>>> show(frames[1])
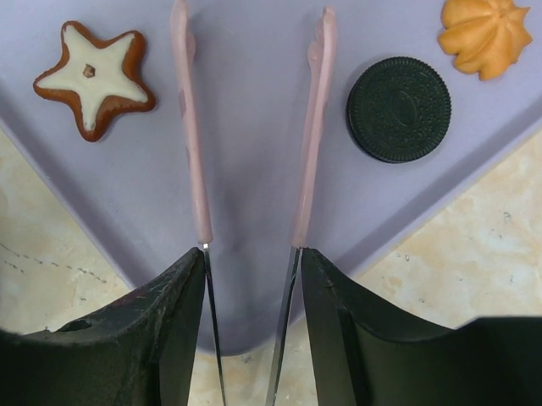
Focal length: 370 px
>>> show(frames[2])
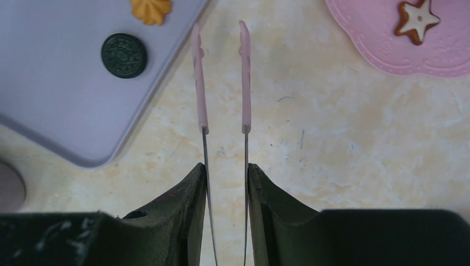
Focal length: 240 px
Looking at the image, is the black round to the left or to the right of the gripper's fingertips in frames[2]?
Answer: left
